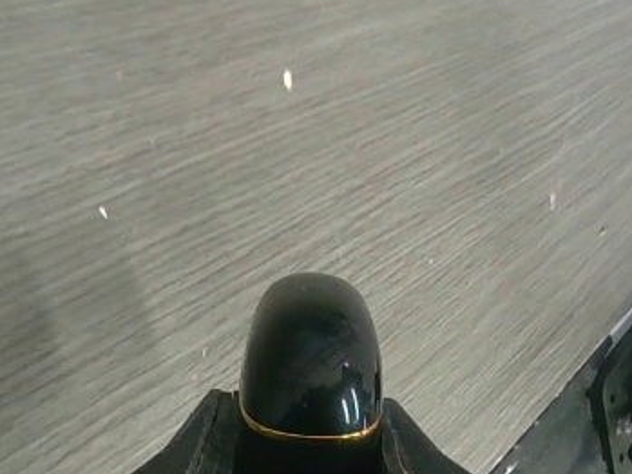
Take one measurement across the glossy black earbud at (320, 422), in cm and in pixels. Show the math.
True size ≈ 2.2 cm
Edge pixels: (243, 418), (379, 425)
Size in the image = sqrt((379 - 243)^2 + (425 - 418)^2) = 136 px
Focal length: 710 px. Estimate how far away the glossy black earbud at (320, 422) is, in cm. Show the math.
Distance = focal length * true size / size in the image = 710 * 2.2 / 136 = 11.5 cm
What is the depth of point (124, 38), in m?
0.18
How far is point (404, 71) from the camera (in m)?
0.27
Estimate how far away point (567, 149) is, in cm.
36.9
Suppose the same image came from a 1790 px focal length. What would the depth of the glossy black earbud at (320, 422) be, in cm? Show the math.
Distance = focal length * true size / size in the image = 1790 * 2.2 / 136 = 29.0 cm
